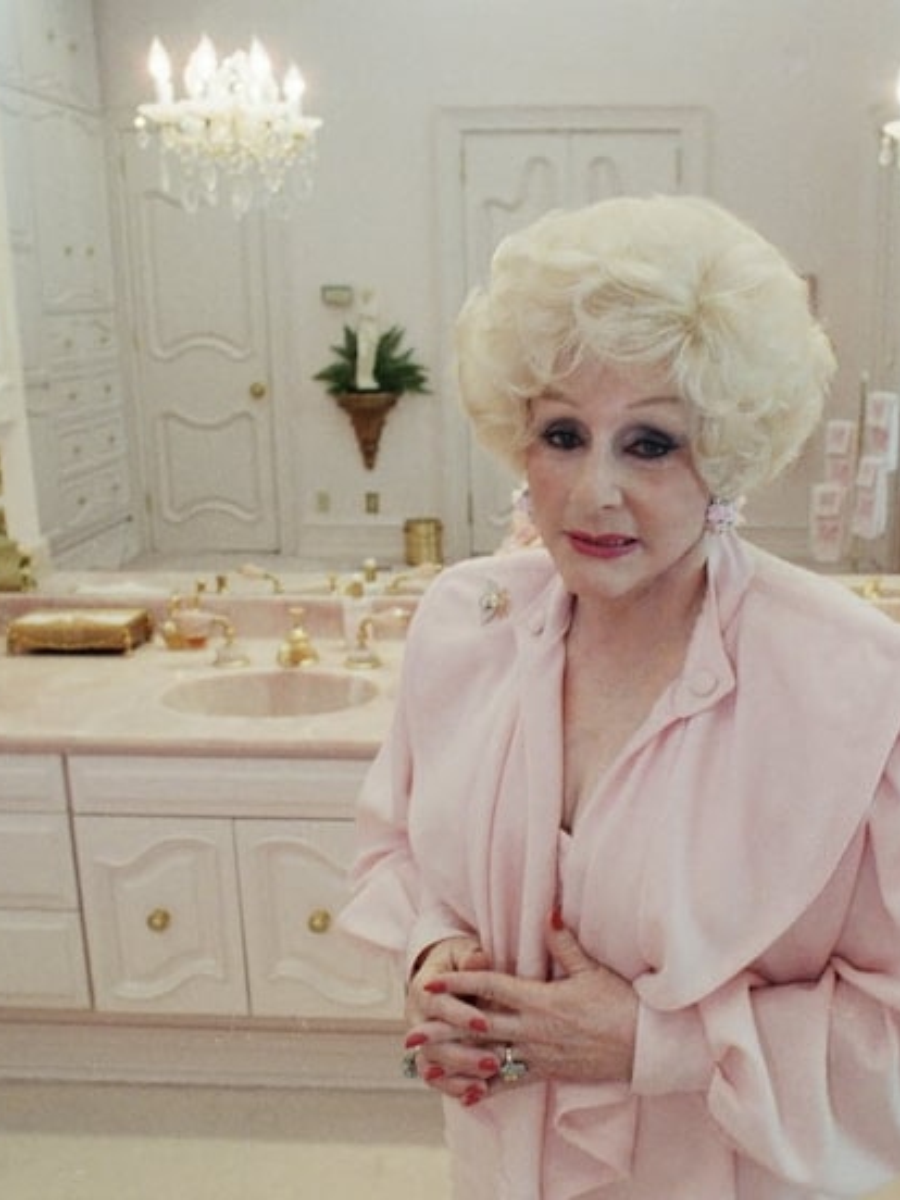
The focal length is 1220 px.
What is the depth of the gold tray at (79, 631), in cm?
270.1
